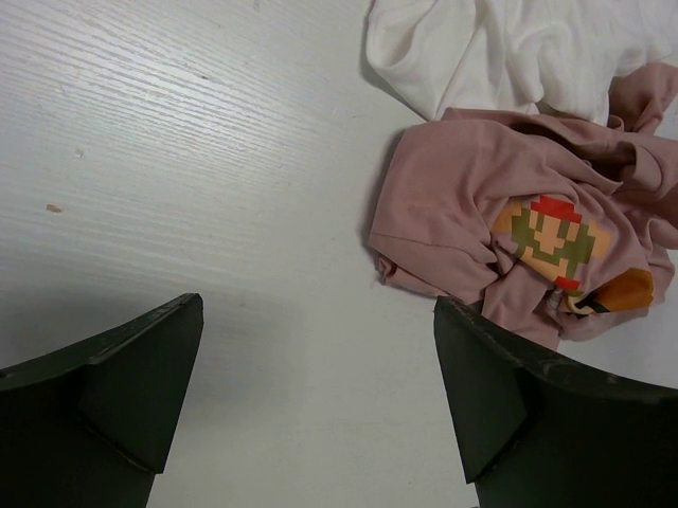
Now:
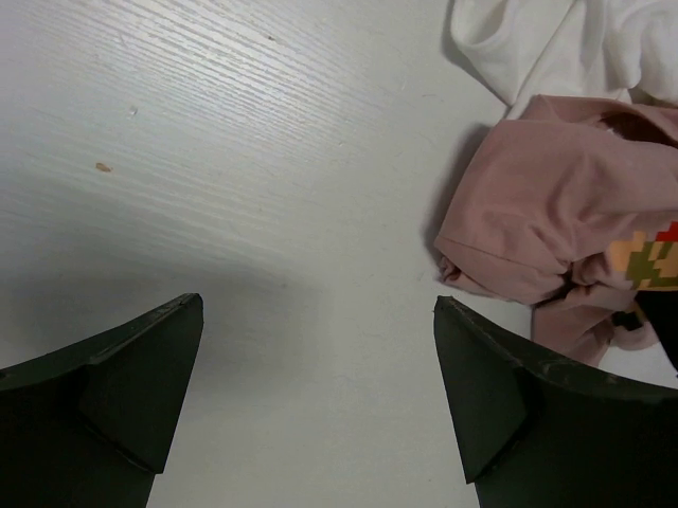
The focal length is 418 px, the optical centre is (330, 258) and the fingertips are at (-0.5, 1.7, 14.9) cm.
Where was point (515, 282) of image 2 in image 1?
[450, 270]
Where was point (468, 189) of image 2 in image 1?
[390, 186]
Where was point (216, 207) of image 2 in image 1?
[168, 236]
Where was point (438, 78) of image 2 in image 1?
[362, 100]
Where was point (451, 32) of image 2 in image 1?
[367, 57]
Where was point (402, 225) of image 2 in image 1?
[348, 237]
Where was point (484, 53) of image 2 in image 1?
[399, 74]
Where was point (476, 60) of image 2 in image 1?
[393, 82]
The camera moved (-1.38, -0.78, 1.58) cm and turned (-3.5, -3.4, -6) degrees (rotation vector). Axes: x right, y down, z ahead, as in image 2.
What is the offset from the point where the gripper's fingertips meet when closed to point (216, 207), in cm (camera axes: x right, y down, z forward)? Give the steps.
Same point in image 1: (168, 236)
Lens distortion: small
With the camera's turn undone = (168, 236) rotated by (3.5, 3.4, 6) degrees = (199, 196)
Disparity in x = 199 - 216 = -17 px
Pixels from centre = 199 - 330 = -131 px
Depth = (focal length × move right - pixels from centre × move ahead) / disparity = (418 × (-1.38) - (-131) × 1.58) / (-17) = (-576.84 - (-206.98)) / (-17) = -369.86 / (-17) = 21.8 cm
Right of the camera = (x - centre x) × depth / focal length = (216 - 330) × 21.8 / 418 = -5.9 cm
Down from the camera = (y - centre y) × depth / focal length = (207 - 258) × 21.8 / 418 = -2.7 cm
From the fingertips = (right, down, depth) - fingertips = (-5.9, -2.7, 21.8) - (-0.5, 1.7, 14.9) = (-5.4, -4.4, 6.9) cm
Between the fingers? no
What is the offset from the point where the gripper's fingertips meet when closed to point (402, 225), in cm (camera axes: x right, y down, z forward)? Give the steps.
Same point in image 1: (348, 237)
Lens distortion: small
With the camera's turn undone = (348, 237) rotated by (3.5, 3.4, 6) degrees = (377, 215)
Disparity in x = 377 - 402 = -25 px
Pixels from centre = 377 - 330 = 47 px
Depth = (focal length × move right - pixels from centre × move ahead) / disparity = (418 × (-1.38) - 47 × 1.58) / (-25) = (-576.84 - 74.26) / (-25) = -651.1 / (-25) = 26.0 cm
Right of the camera = (x - centre x) × depth / focal length = (402 - 330) × 26.0 / 418 = 4.5 cm
Down from the camera = (y - centre y) × depth / focal length = (225 - 258) × 26.0 / 418 = -2.1 cm
From the fingertips = (right, down, depth) - fingertips = (4.5, -2.1, 26.0) - (-0.5, 1.7, 14.9) = (5.0, -3.8, 11.1) cm
Between the fingers? no
